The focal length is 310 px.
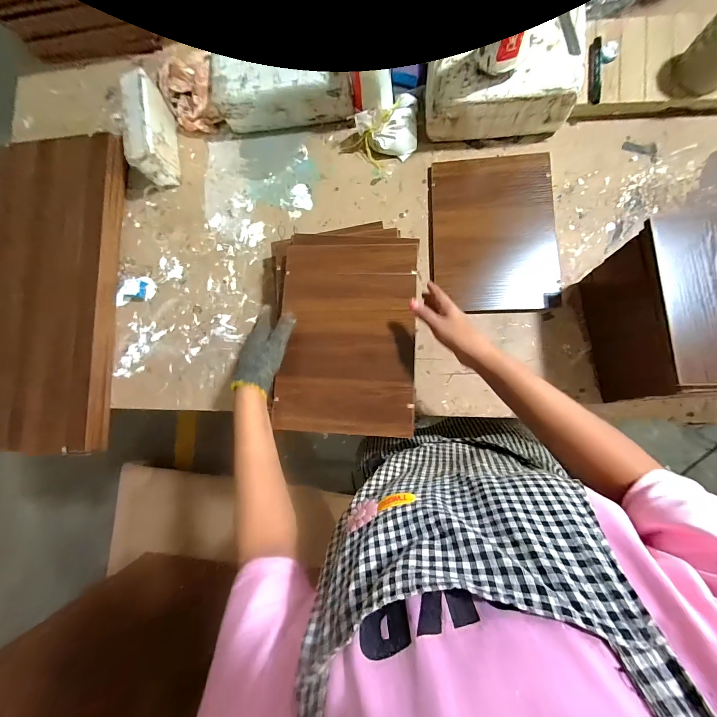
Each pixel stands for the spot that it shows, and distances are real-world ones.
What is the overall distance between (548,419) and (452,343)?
151 mm

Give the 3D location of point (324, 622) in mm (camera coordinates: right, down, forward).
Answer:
(-27, 207, 241)

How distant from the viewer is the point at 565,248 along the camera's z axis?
0.629 m

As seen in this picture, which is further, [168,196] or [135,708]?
[135,708]

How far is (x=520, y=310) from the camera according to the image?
61.7 cm

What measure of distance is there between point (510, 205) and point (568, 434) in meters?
0.527

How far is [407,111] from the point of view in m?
0.649

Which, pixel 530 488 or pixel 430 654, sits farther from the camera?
pixel 530 488

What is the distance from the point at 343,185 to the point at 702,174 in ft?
2.447

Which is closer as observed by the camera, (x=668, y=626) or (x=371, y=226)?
(x=668, y=626)

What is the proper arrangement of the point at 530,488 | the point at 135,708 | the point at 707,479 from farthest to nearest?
the point at 707,479, the point at 135,708, the point at 530,488

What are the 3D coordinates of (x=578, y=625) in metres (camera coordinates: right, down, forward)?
(0.123, 0.148, 0.171)

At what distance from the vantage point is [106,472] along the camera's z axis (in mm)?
1842

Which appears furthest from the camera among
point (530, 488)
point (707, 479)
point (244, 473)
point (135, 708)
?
point (707, 479)

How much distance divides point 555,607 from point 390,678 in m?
0.107

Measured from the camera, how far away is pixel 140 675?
1066 millimetres

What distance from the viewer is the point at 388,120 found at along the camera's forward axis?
649mm

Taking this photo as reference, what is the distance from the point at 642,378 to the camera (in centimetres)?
47.8

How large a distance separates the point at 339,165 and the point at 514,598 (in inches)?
31.06

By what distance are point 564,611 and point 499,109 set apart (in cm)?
76.4

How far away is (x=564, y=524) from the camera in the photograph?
23.8 centimetres

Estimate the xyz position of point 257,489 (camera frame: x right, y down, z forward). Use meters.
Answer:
(-0.137, 0.177, 0.418)

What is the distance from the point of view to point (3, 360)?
0.681 metres
